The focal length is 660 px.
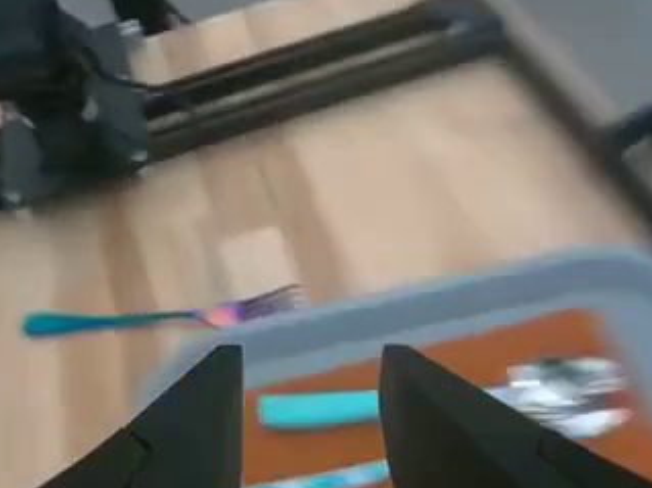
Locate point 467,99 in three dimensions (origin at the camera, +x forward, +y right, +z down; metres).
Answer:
(0.549, 0.110, -0.116)

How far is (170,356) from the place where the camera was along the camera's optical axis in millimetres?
426

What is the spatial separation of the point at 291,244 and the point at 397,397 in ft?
1.254

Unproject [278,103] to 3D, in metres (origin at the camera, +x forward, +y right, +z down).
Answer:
(0.550, -0.041, -0.116)

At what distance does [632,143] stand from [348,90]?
214 mm

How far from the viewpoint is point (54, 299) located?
1.528 feet

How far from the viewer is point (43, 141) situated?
1.657 feet

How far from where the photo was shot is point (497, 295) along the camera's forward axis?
42.4 centimetres

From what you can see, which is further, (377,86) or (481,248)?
(377,86)

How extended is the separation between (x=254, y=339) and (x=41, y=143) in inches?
9.64

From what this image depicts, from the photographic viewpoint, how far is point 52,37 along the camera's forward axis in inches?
16.82

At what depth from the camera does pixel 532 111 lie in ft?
1.749

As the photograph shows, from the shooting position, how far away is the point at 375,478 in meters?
0.361

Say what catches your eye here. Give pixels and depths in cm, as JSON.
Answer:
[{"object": "orange napkin", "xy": [569, 337], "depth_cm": 40.6}, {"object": "teal-handled fork", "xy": [166, 317], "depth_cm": 44.7}]

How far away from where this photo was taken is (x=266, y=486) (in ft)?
1.191

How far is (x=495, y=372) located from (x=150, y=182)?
30.1 centimetres
